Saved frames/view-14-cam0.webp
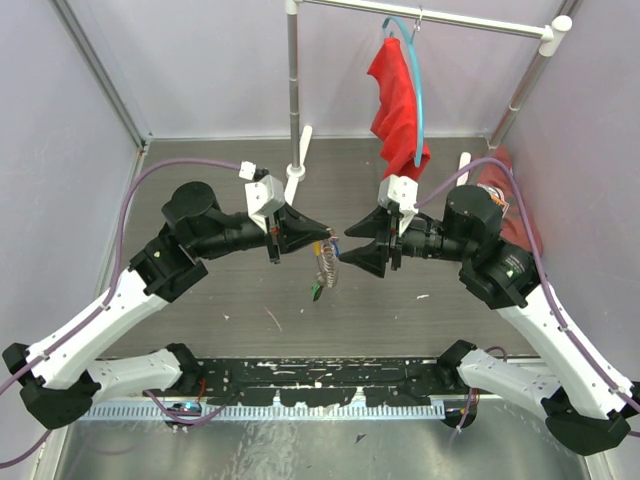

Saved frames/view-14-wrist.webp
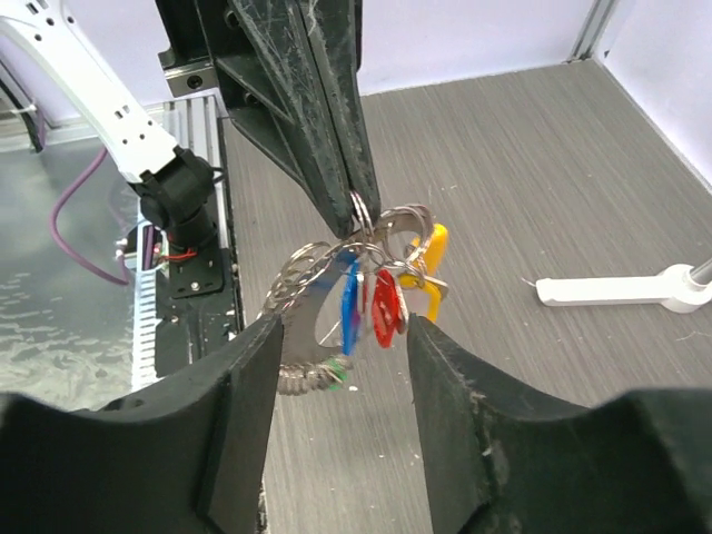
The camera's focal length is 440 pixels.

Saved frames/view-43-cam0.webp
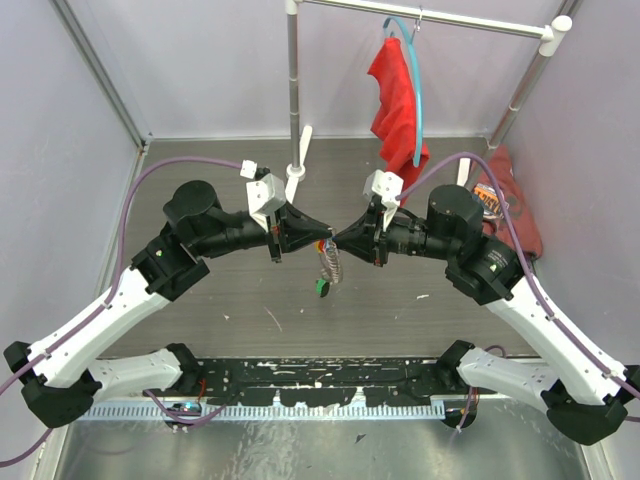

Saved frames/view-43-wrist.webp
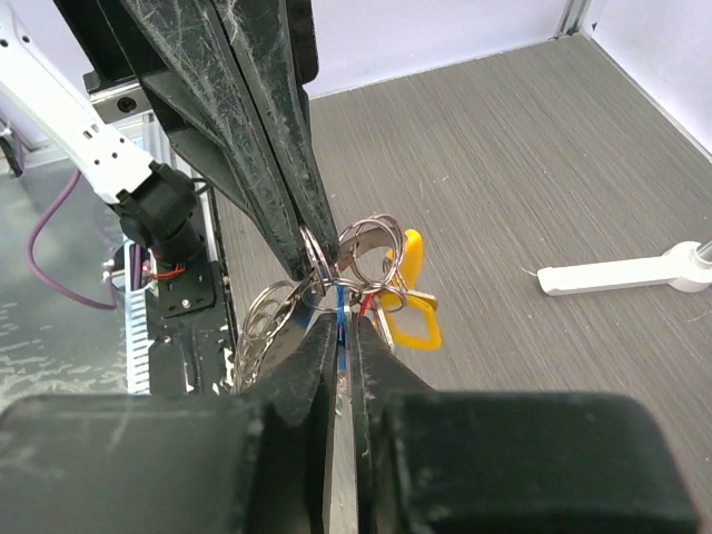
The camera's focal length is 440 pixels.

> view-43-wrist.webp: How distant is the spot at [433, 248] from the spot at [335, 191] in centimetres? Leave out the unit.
16.9
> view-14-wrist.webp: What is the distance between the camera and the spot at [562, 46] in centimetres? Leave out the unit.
85.2
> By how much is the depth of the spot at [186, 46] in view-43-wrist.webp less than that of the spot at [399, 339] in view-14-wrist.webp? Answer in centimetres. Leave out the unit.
43.7
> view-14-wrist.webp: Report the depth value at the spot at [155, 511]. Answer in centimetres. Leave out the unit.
6.0
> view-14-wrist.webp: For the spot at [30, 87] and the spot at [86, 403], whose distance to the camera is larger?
spot at [30, 87]
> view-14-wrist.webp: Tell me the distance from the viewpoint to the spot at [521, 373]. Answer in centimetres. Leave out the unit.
50.9
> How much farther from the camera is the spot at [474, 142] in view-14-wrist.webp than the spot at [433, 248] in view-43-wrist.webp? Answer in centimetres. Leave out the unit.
13.2
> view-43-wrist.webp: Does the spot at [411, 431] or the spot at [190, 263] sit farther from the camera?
spot at [190, 263]
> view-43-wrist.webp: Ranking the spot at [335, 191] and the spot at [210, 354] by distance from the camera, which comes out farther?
spot at [335, 191]
